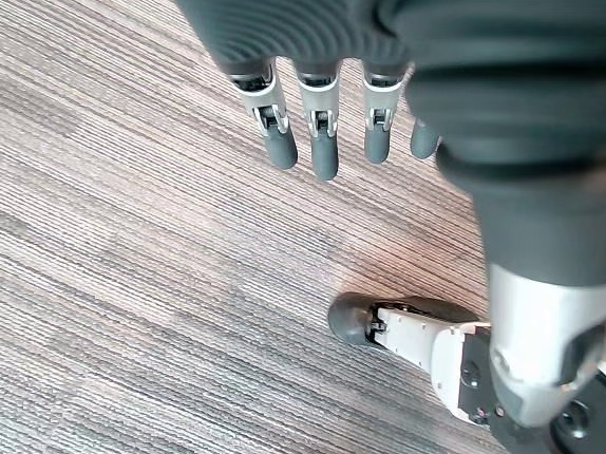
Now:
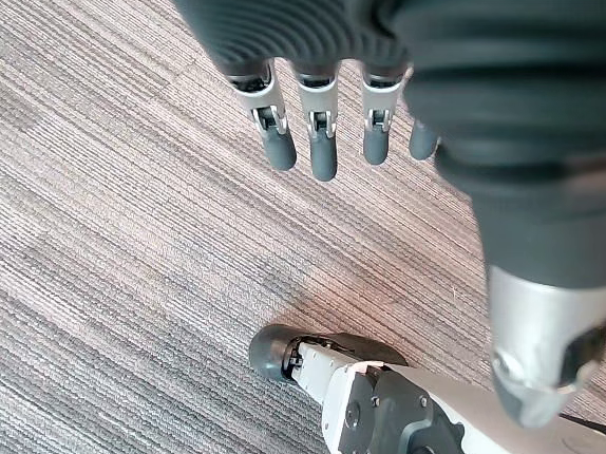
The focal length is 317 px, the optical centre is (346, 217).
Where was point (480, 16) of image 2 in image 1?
on the gripper
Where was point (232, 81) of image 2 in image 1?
on the gripper
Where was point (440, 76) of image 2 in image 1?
on the gripper
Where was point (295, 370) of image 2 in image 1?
[377, 334]
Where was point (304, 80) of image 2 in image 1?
on the gripper
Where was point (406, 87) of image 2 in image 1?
on the gripper
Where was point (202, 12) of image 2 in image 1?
on the gripper
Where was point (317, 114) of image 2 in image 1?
on the gripper
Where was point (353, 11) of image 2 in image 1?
on the gripper
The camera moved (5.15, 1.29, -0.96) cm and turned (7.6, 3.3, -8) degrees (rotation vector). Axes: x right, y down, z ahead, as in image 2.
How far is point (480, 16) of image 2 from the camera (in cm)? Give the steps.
In image 1: it moves with the camera, so can't triangulate
Depth ≈ 4.3 cm
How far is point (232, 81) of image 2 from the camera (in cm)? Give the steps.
In image 1: it moves with the camera, so can't triangulate
Depth ≈ 10.7 cm
